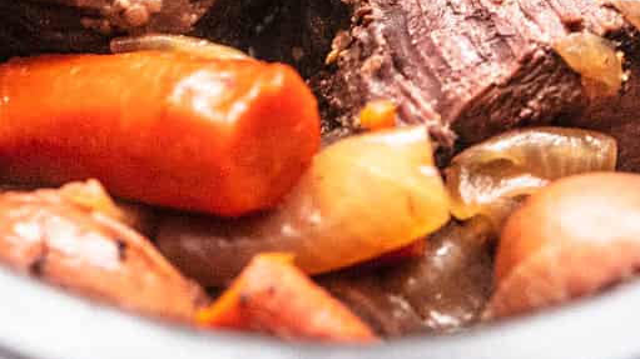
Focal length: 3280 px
Need the onion piece at pixel [323, 212]'s length. In mm, please.

45 millimetres

distance camera the orange carrot piece at pixel [148, 128]
In mm, please.

532 millimetres

Say how far the orange carrot piece at pixel [148, 128] is from the onion piece at pixel [323, 212]. In mm, please.

31 millimetres

